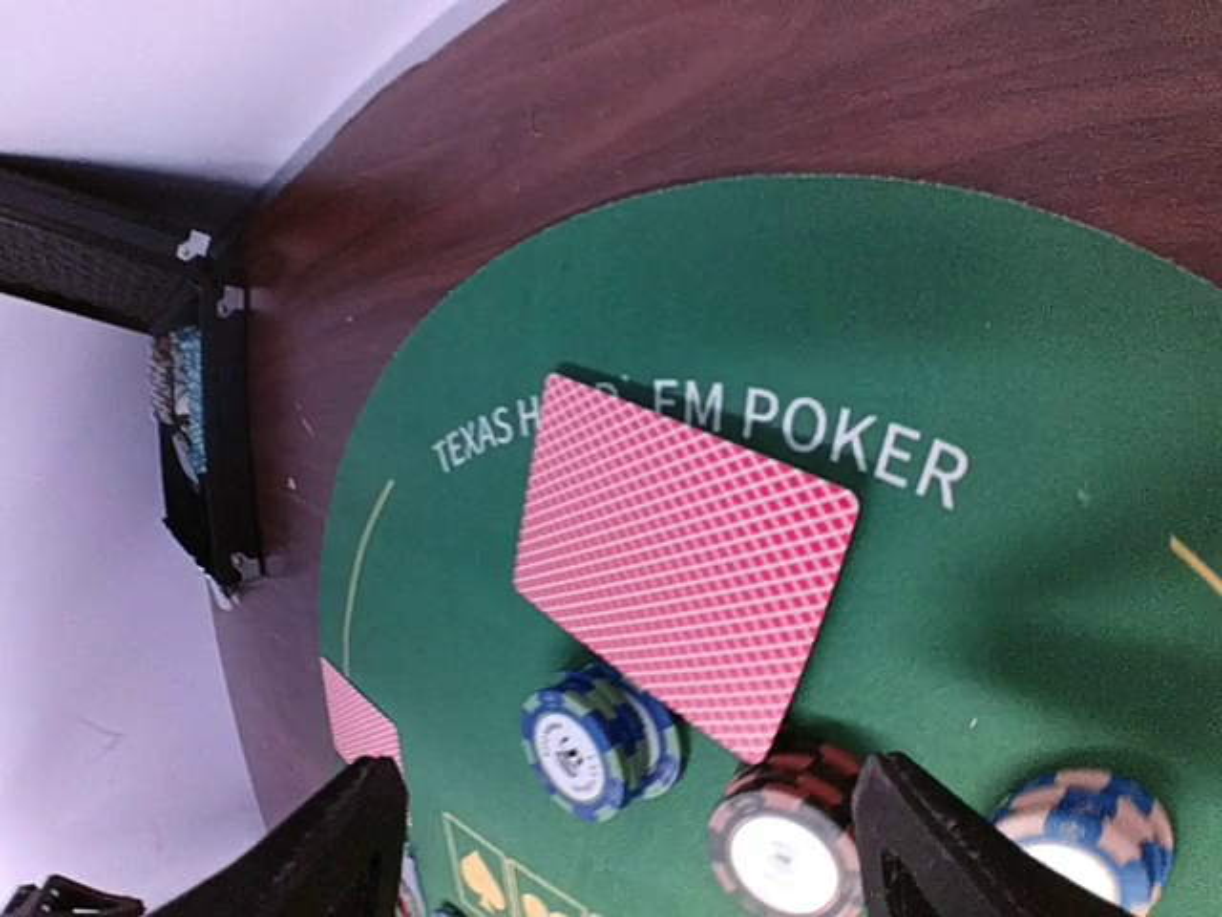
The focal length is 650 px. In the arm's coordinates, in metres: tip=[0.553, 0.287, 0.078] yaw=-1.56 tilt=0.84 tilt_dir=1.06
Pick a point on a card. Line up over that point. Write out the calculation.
Card: at (684, 558)
Going straight down, the gripper lands at: (778, 712)
Offset right in the image ~ -0.025 m
Offset up in the image ~ 0.030 m
Image right, in the arm's axes = (cos(yaw), sin(yaw)) = (cos(-1.56), sin(-1.56)) = (0.011, -1.000)
Image up, in the arm's axes = (-sin(yaw), cos(yaw)) = (1.000, 0.011)
Move = offset right * image right + offset up * image up = -0.025 * (0.011, -1.000) + 0.030 * (1.000, 0.011) = (0.030, 0.025) m
Target = tip + move = (0.553, 0.287) + (0.030, 0.025) = (0.583, 0.312) m
Length of the move = sqrt(0.030**2 + 0.025**2) = 0.039 m
Lined up already (within 0.02 m)? 0.039 >= 0.02, so no
